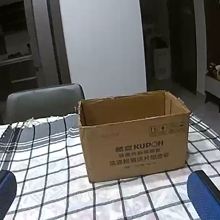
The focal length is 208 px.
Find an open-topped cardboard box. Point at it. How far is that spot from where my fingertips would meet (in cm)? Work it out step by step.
Where the fingertips would meet: pixel (101, 166), depth ≈ 13.1 cm
Open-topped cardboard box: pixel (134, 143), depth ≈ 41.8 cm
Forward = object depth - fingertip depth = 41.8 - 13.1 = 28.7 cm
Right of the fingertips ≈ 6.9 cm
Down from the fingertips ≈ 2.8 cm
Total distance = √(forward² + right² + down²) = √(28.7² + 6.9² + 2.8²) = 29.7 cm
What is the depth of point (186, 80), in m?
3.154
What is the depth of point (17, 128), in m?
0.784
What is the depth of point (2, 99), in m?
3.464
